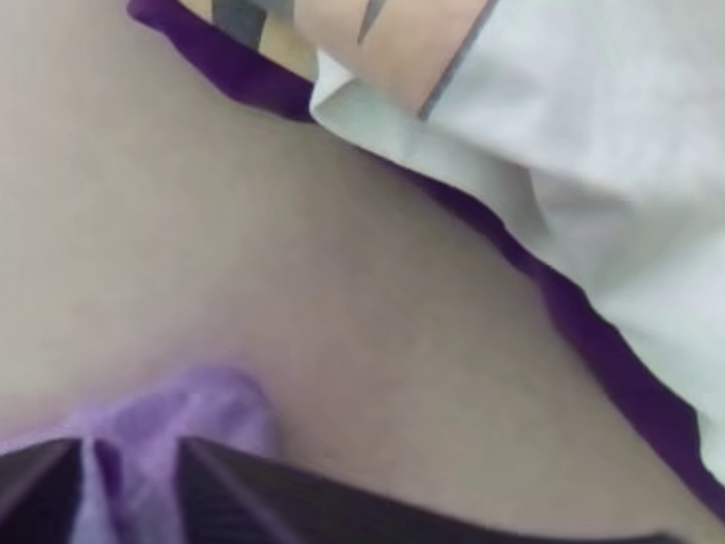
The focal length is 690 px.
- Camera distance of the spot at (567, 374) in centimeters?
= 19.0
- What's the camera's distance to the spot at (515, 396) in centimeters?
= 18.8
- Am I right that the spot at (161, 294) is closer to the camera than the spot at (499, 5), or not? Return a boolean.
= false
- Q: distance between the spot at (515, 396) and the spot at (567, 374) in centimeters?
= 1.7
- Straight-line distance, the spot at (499, 5) to the spot at (547, 392) in centimeters?
= 10.7
- Depth estimate for the spot at (547, 392), please. Use centimeters.
= 18.8
